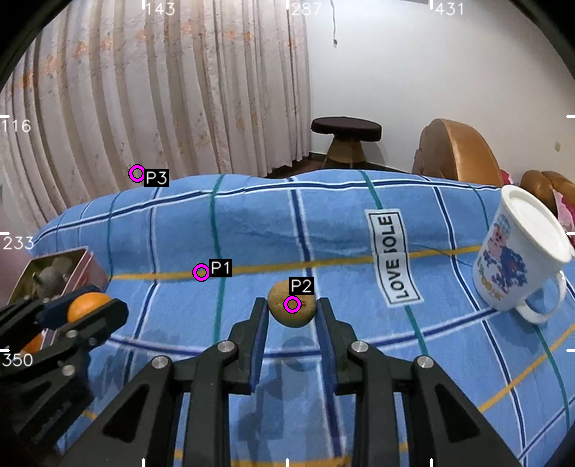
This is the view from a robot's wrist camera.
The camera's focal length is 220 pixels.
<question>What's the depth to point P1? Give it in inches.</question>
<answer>7.7 in</answer>
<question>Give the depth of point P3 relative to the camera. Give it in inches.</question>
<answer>34.5 in</answer>
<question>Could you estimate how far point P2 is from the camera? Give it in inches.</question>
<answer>4.3 in</answer>
